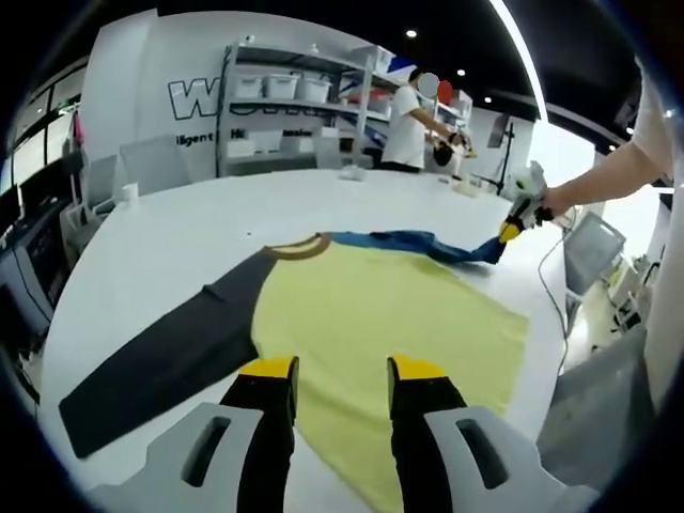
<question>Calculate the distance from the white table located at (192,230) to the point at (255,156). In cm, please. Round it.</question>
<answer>About 171 cm apart.</answer>
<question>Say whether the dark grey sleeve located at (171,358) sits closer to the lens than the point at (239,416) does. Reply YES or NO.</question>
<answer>NO</answer>
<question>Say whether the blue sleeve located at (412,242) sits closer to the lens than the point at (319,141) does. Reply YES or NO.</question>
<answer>YES</answer>
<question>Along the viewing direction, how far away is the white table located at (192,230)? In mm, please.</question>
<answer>Roughly 428 mm from the viewpoint.</answer>
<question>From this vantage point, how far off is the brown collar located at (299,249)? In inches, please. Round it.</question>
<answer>Estimated at 16 in.</answer>
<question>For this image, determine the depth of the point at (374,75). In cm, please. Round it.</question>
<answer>Roughly 204 cm.</answer>
